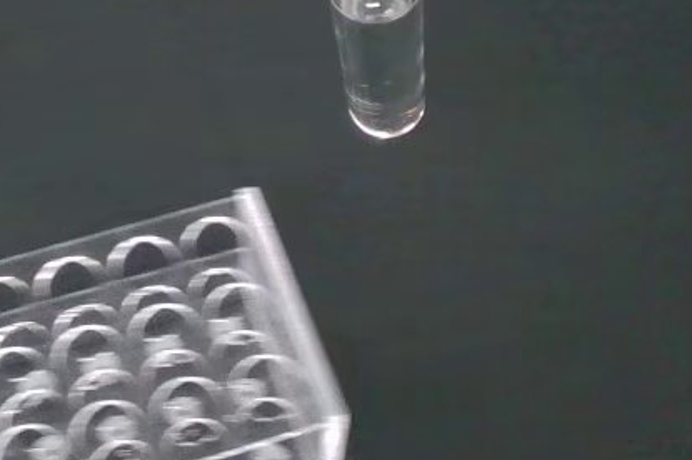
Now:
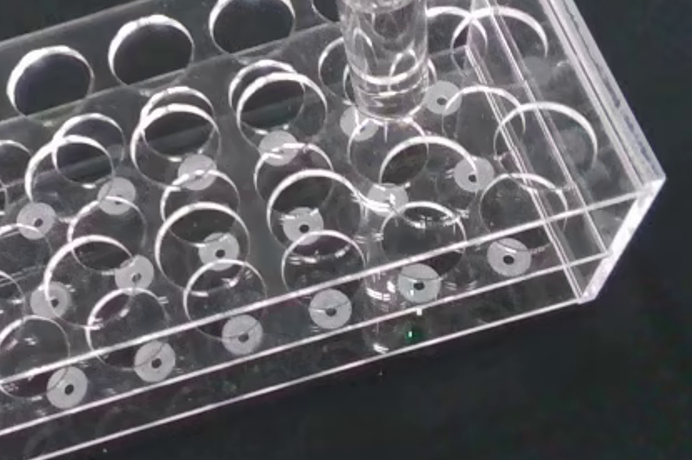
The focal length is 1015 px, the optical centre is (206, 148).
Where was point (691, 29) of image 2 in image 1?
[411, 278]
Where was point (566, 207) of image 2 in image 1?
[294, 428]
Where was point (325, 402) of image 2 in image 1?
out of view
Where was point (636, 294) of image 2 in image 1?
out of view
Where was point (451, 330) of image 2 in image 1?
out of view
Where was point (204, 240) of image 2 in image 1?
[38, 447]
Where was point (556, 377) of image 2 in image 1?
out of view
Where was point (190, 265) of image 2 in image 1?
out of view
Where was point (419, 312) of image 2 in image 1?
out of view
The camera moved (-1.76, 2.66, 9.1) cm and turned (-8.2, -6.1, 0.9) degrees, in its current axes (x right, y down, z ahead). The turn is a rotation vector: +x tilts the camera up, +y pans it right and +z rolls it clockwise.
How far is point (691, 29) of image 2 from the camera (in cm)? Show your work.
Same point in image 1: (411, 278)
Lens distortion: too large to triangulate
Estimated depth ≈ 29.1 cm
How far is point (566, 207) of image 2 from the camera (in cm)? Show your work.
Same point in image 1: (294, 428)
Lens distortion: small
With the camera's turn undone = (294, 428) rotated by (8.2, 6.1, -0.9) degrees = (404, 277)
Shift in x = 404 - 566 = -162 px
Pixels from centre = 404 - 206 = 198 px
Depth = (focal length * move right - pixels from centre * move ahead) / shift = (1015 * (-1.76) - 198 * 9.1) / (-162) = (-1786.4 - 1801.8) / (-162) = -3588.2 / (-162) = 22.1 cm
